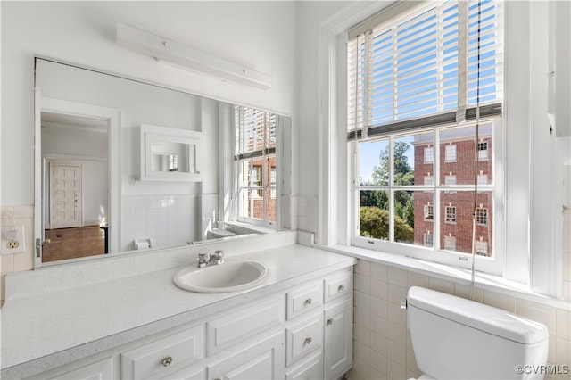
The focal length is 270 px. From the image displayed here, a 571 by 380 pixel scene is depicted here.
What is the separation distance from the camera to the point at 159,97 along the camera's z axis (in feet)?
4.62

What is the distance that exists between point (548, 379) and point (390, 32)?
6.04ft

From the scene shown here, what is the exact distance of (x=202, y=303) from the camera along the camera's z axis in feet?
3.26

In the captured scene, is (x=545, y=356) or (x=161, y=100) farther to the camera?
(x=161, y=100)

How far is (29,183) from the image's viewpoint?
1094 millimetres

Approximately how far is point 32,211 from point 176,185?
0.60 m

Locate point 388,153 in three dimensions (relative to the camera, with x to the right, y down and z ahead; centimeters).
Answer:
(64, -23, 166)

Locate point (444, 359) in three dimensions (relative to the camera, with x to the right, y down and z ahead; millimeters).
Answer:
(651, 691, 1087)

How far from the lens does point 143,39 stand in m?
1.26

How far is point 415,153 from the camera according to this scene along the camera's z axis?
154 centimetres

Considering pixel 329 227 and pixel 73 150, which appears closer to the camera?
pixel 73 150

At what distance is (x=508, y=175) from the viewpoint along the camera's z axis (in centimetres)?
117

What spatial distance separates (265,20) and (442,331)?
81.6 inches

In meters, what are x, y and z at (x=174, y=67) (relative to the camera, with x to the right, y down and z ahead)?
(-0.61, -0.67, 1.45)

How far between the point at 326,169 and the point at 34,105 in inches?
60.9

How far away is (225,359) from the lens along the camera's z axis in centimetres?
108

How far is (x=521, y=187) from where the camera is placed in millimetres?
1145

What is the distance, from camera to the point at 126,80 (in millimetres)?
1311

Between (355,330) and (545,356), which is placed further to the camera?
(355,330)

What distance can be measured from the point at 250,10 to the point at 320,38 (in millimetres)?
512

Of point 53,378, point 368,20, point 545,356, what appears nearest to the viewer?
point 53,378

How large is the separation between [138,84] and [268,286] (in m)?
1.18

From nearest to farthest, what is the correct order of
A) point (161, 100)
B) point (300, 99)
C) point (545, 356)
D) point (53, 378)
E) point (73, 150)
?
point (53, 378)
point (545, 356)
point (73, 150)
point (161, 100)
point (300, 99)
